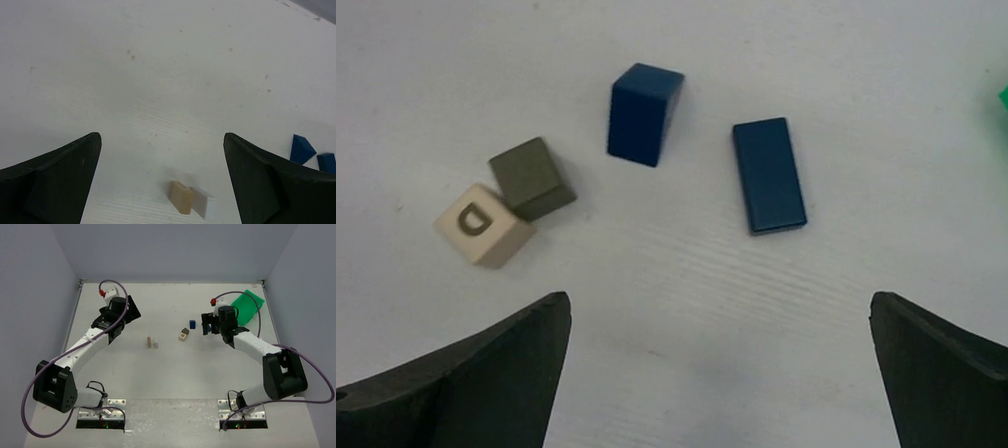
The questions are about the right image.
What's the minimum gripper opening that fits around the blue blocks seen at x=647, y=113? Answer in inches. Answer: 1.2
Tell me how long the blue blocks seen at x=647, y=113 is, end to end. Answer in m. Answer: 0.053
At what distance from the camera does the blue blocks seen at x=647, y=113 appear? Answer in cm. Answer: 25.6
